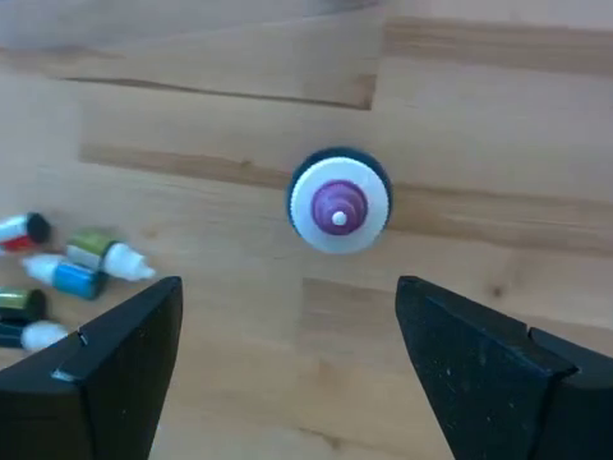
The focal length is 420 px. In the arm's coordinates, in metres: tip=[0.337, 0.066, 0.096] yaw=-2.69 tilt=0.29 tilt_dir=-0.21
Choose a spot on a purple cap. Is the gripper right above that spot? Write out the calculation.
Purple cap: pixel (340, 198)
Where the gripper would land: (330, 228)
Offset right in the picture ≈ 0.008 m
Offset up in the picture ≈ 0.026 m
Picture right, in the arm's axes = (cos(yaw), sin(yaw)) = (cos(-2.69), sin(-2.69)) = (-0.900, -0.436)
Picture up, in the arm's axes = (-sin(yaw), cos(yaw)) = (0.436, -0.900)
Move = offset right * picture right + offset up * picture up = 0.008 * (-0.900, -0.436) + 0.026 * (0.436, -0.900) = (0.004, -0.027) m
Target = tip + move = (0.337, 0.066) + (0.004, -0.027) = (0.341, 0.039) m
Length of the move = sqrt(0.004^2 + (-0.027)^2) = 0.027 m
Lined up (within 0.02 m)? 0.027 >= 0.02, so no
